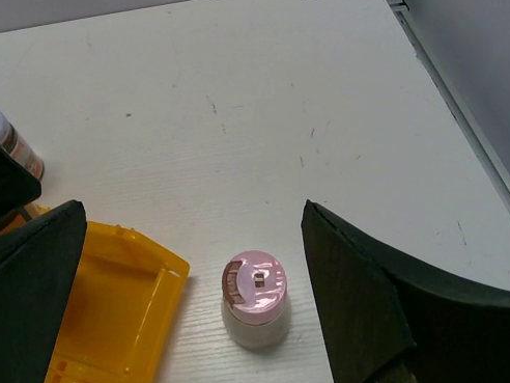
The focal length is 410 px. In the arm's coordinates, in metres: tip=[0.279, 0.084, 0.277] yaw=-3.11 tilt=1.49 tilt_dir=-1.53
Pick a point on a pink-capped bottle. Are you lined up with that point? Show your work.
Pink-capped bottle: pixel (253, 298)
Spot straight below the gripper: (239, 345)
Offset right in the picture ≈ 0.015 m
Offset up in the picture ≈ 0.014 m
Picture right, in the arm's axes = (cos(yaw), sin(yaw)) = (cos(-3.11), sin(-3.11)) = (-1.000, -0.032)
Picture up, in the arm's axes = (-sin(yaw), cos(yaw)) = (0.032, -1.000)
Move = offset right × picture right + offset up × picture up = 0.015 × (-1.000, -0.032) + 0.014 × (0.032, -1.000) = (-0.015, -0.014) m
Goal = tip + move = (0.279, 0.084) + (-0.015, -0.014) = (0.264, 0.070) m
Length of the move = √((-0.015)² + (-0.014)²) = 0.021 m
Lined up (within 0.02 m)? 0.021 ≥ 0.02, so no
